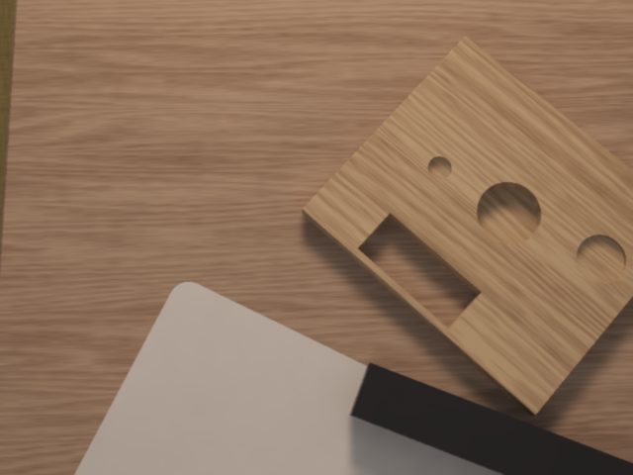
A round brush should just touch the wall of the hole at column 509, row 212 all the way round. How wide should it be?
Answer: 4.4 cm
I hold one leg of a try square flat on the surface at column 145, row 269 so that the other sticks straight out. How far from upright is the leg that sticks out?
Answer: 0 degrees
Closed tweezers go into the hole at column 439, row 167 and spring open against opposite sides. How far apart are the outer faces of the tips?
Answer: 1.6 cm
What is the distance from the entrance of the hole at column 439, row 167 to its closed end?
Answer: 0.4 cm
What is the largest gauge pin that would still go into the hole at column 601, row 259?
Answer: 3.4 cm
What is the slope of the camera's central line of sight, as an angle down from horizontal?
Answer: 77 degrees
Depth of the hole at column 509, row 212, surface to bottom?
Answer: 1.0 cm
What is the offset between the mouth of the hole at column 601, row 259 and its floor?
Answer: 0.4 cm
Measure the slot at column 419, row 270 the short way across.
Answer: 3.3 cm
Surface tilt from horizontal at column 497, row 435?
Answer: 0 degrees
